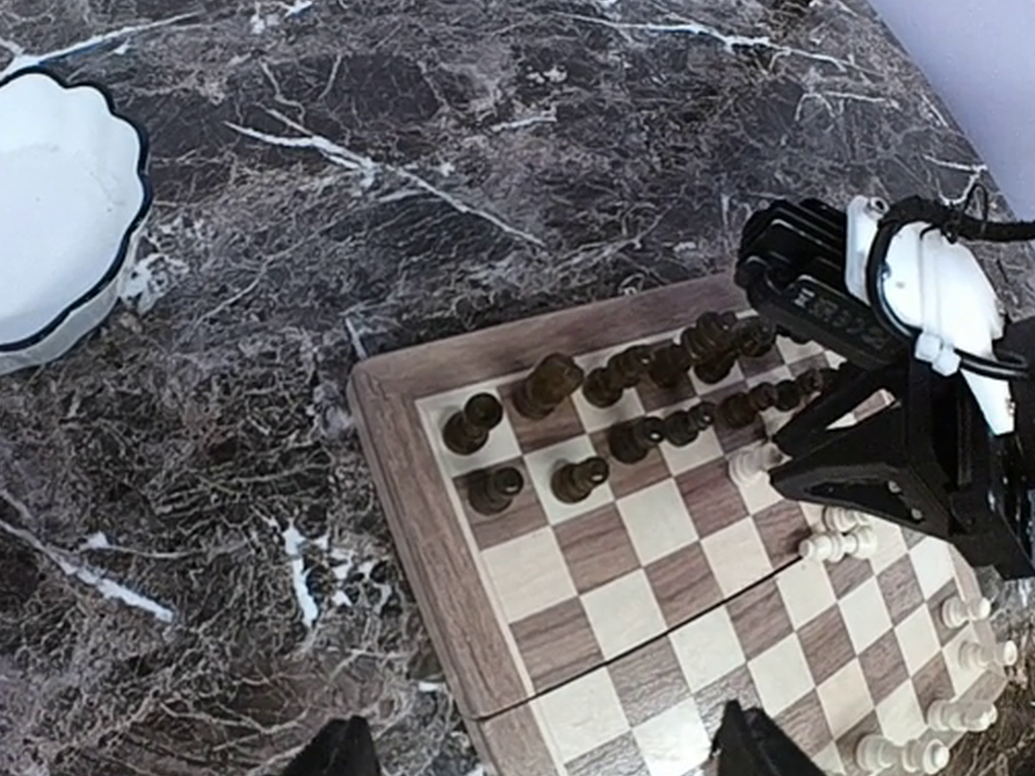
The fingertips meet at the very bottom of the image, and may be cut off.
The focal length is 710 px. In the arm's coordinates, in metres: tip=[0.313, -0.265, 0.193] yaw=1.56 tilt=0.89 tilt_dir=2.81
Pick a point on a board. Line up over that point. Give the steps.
Board: pixel (600, 625)
Spot straight below the gripper: (374, 695)
Gap right in the picture ≈ 0.083 m
Gap up in the picture ≈ 0.029 m
Picture right, in the arm's axes = (cos(yaw), sin(yaw)) = (cos(1.56), sin(1.56)) = (0.011, 1.000)
Picture up, in the arm's axes = (-sin(yaw), cos(yaw)) = (-1.000, 0.011)
Move = gap right * picture right + gap up * picture up = 0.083 * (0.011, 1.000) + 0.029 * (-1.000, 0.011) = (-0.028, 0.083) m
New position = tip + move = (0.313, -0.265) + (-0.028, 0.083) = (0.285, -0.182) m
Length of the move = sqrt((-0.028)^2 + 0.083^2) = 0.088 m
Lined up before the move (within 0.02 m)? 0.088 >= 0.02, so no
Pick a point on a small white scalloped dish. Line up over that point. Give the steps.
Small white scalloped dish: pixel (21, 189)
Spot straight below the gripper: (374, 695)
Gap right in the picture ≈ -0.186 m
Gap up in the picture ≈ 0.196 m
Picture right, in the arm's axes = (cos(yaw), sin(yaw)) = (cos(1.56), sin(1.56)) = (0.011, 1.000)
Picture up, in the arm's axes = (-sin(yaw), cos(yaw)) = (-1.000, 0.011)
Move = gap right * picture right + gap up * picture up = -0.186 * (0.011, 1.000) + 0.196 * (-1.000, 0.011) = (-0.198, -0.184) m
New position = tip + move = (0.313, -0.265) + (-0.198, -0.184) = (0.115, -0.449) m
Length of the move = sqrt((-0.198)^2 + (-0.184)^2) = 0.270 m
Lined up before the move (within 0.02 m)? 0.270 >= 0.02, so no
